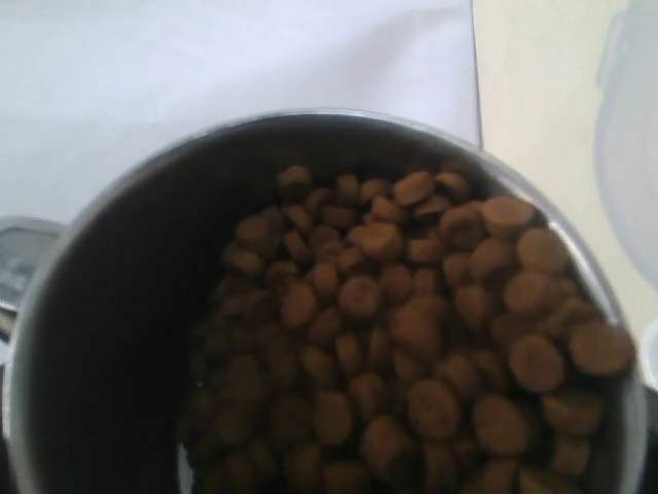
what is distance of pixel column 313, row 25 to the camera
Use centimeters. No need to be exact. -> 38 cm
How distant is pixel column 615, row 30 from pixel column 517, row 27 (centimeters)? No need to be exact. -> 9 cm
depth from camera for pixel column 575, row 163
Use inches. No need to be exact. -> 14 in
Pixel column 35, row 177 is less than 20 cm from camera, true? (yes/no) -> no
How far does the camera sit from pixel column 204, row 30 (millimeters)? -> 357 mm
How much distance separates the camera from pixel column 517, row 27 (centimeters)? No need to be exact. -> 38 cm
